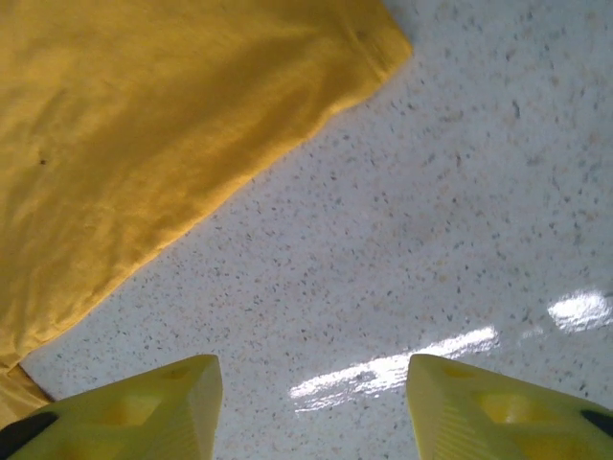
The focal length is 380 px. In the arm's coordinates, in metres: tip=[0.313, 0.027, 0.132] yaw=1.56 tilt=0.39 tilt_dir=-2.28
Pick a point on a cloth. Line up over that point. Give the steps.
Cloth: pixel (144, 107)
Going straight down, the gripper lands at: (379, 252)
Error right in the image ≈ -0.140 m
Error up in the image ≈ 0.081 m
Image right, in the arm's axes = (cos(yaw), sin(yaw)) = (cos(1.56), sin(1.56)) = (0.011, 1.000)
Image up, in the arm's axes = (-sin(yaw), cos(yaw)) = (-1.000, 0.011)
Move = error right × image right + error up × image up = -0.140 × (0.011, 1.000) + 0.081 × (-1.000, 0.011) = (-0.083, -0.139) m
Goal = tip + move = (0.313, 0.027) + (-0.083, -0.139) = (0.230, -0.112) m
Length of the move = √((-0.083)² + (-0.139)²) = 0.162 m
Lined up before moving (within 0.02 m)? 0.162 ≥ 0.02, so no
